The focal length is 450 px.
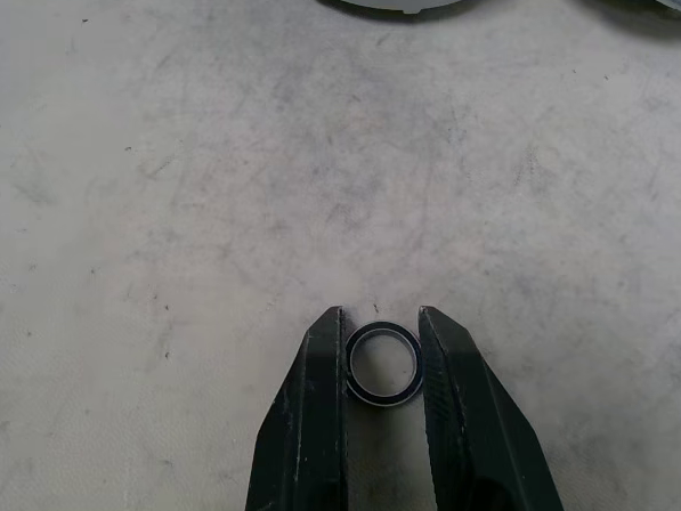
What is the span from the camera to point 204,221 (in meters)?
0.12

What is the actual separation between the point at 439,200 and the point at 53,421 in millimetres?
106

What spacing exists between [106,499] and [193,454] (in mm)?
19

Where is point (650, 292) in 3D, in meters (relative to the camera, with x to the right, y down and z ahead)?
(0.077, 0.009, 0.112)

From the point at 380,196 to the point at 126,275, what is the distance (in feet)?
0.23

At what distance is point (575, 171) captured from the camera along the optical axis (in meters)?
0.13

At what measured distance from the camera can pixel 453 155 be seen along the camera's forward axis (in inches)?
5.09

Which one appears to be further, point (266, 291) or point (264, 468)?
point (266, 291)

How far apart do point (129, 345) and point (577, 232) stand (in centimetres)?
11.6

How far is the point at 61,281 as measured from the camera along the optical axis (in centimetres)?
11.0

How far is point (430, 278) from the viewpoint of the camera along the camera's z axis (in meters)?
0.11

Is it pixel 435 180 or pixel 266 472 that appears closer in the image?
pixel 266 472

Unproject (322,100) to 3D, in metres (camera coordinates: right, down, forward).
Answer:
(-0.006, -0.047, 0.137)

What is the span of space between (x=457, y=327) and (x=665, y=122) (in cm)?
10.8

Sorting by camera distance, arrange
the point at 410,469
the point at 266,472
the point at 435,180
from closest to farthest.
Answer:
the point at 266,472 < the point at 410,469 < the point at 435,180

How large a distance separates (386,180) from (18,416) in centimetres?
10.4

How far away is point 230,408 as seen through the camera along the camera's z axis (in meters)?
0.10

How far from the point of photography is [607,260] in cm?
11.6

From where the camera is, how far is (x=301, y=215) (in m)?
0.12

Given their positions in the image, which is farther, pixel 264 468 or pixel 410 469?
pixel 410 469

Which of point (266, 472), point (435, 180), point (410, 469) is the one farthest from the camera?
point (435, 180)

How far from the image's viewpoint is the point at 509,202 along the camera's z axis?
0.12m

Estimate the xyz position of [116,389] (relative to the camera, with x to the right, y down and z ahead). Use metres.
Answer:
(-0.050, 0.030, 0.099)
